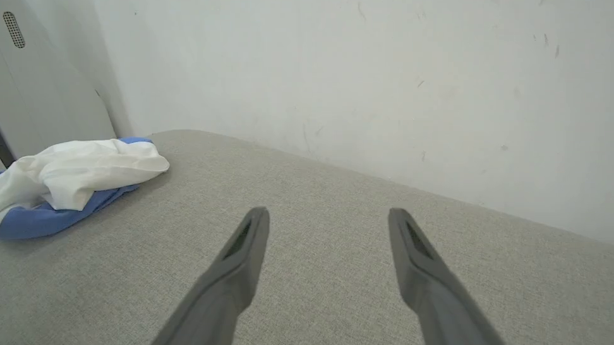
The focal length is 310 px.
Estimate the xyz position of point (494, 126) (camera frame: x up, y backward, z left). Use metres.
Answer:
(0.073, -0.472, -0.295)

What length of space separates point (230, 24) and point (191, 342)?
72.7cm

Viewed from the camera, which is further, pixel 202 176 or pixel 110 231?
pixel 202 176

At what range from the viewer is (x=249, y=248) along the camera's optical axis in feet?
0.30

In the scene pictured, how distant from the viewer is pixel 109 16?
913 mm

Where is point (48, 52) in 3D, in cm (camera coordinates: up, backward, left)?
(34.1, -90.3, 72.8)

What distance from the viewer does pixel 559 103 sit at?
40.9 centimetres

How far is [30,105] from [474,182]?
113.8 centimetres

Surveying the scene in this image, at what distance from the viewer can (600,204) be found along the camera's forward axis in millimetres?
429

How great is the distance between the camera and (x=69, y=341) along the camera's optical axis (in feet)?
0.79

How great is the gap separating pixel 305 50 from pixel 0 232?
0.51 meters

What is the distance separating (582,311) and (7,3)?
4.136 ft

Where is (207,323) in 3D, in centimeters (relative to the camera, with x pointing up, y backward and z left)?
(-3.3, -6.9, 2.2)

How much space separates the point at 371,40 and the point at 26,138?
979 mm

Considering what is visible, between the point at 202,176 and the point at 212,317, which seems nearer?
the point at 212,317

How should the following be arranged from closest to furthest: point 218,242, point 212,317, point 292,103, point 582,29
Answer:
point 212,317 < point 218,242 < point 582,29 < point 292,103

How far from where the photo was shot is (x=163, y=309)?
256 millimetres

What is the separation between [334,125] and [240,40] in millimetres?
277

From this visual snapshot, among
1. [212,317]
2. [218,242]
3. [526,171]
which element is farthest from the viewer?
[526,171]

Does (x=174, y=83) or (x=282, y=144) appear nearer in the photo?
(x=282, y=144)

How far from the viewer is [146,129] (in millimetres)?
1057

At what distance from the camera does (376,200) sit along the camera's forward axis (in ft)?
1.31

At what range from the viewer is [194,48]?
774mm
